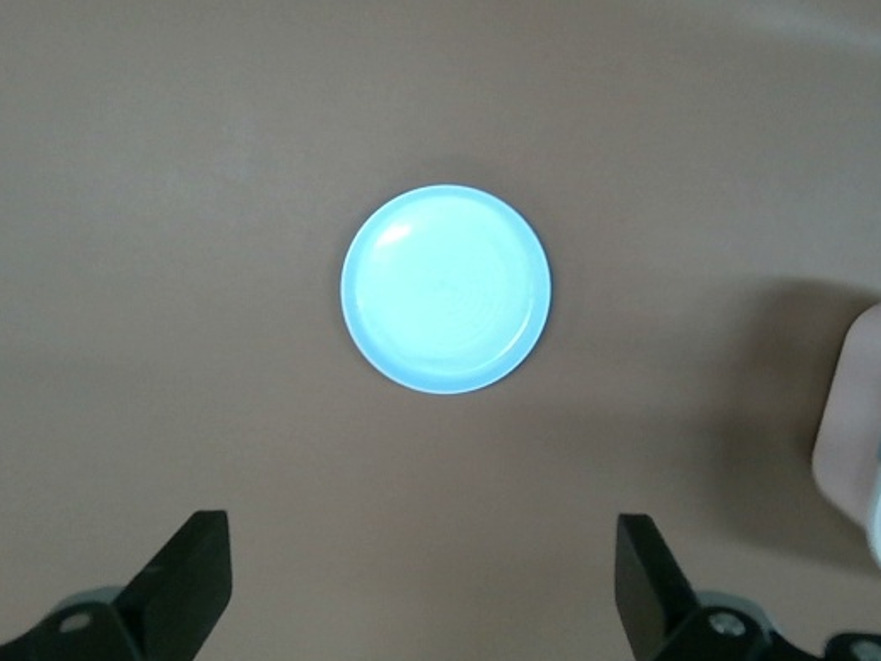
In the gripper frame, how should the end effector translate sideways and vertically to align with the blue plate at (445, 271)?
0.7 centimeters left and 5.3 centimeters up
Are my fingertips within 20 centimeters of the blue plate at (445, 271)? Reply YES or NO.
NO
